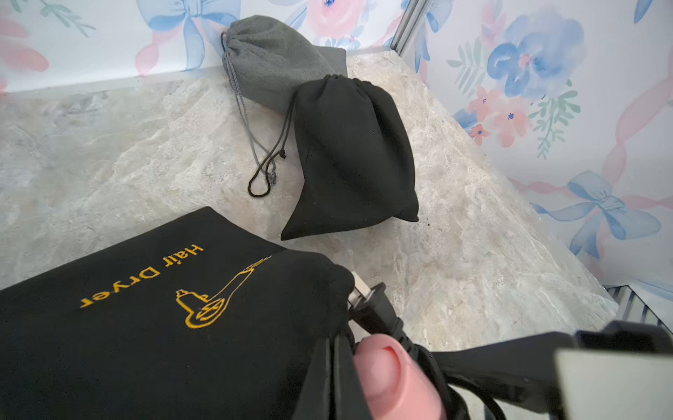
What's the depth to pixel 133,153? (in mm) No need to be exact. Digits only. 302
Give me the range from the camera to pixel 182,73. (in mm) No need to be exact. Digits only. 387
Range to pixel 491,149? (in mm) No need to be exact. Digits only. 581
